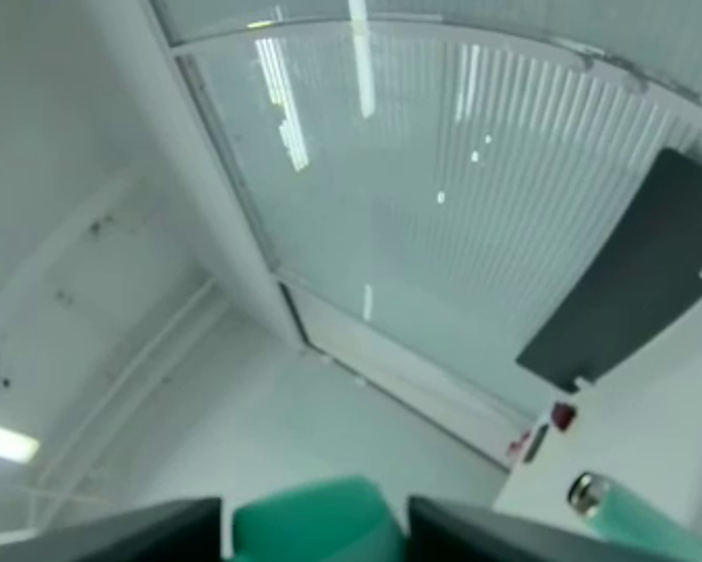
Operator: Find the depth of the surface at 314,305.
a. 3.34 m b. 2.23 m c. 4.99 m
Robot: b.
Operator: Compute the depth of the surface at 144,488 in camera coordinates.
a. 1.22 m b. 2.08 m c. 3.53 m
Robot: b.
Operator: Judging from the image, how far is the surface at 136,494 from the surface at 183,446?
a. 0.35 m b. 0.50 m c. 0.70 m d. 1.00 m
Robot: c.
